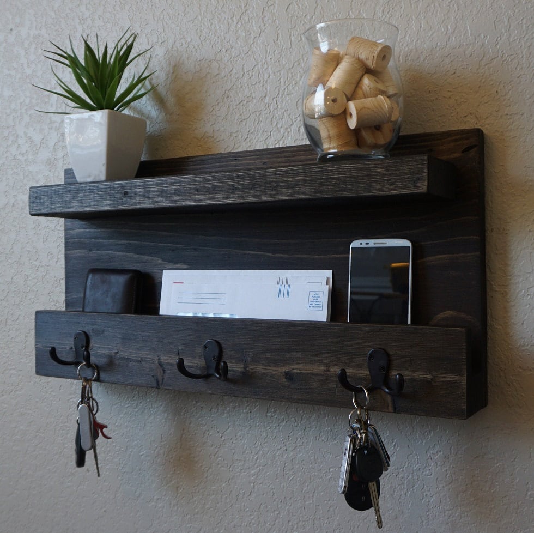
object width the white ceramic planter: 9.7cm
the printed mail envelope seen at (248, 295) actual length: 22.2cm
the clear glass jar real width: 11.6cm
